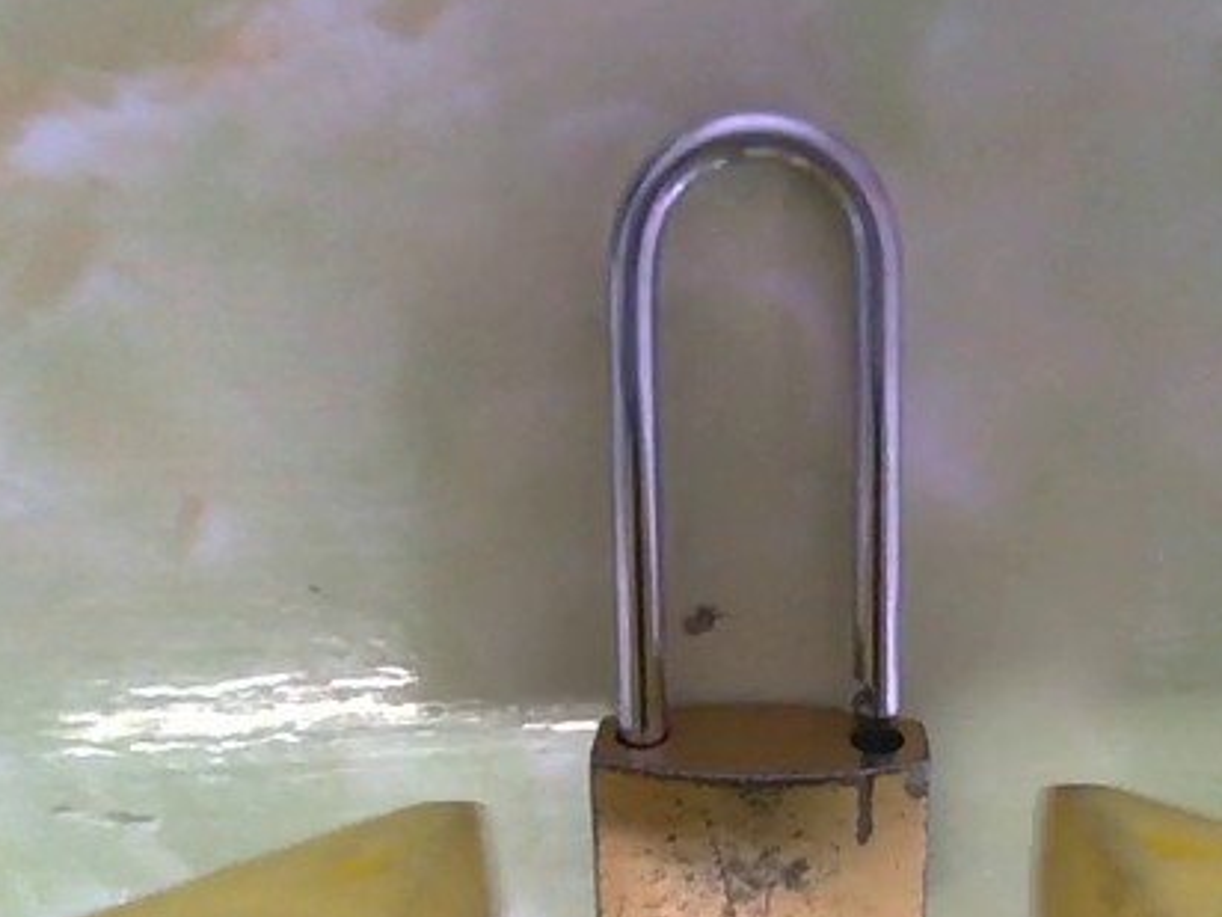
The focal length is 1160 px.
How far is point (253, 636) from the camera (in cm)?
10.9
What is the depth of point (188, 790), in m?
0.11
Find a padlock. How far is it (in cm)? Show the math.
Position in the image: (757, 832)
Opposite edges: (618, 563), (897, 572)
Span in pixels = sqrt((897 - 618)^2 + (572 - 563)^2) = 279 px
Physical span: about 2.5 cm
Depth = focal length * physical span / span in pixels = 1160 * 2.5 / 279 = 10.4 cm
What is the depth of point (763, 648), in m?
0.11
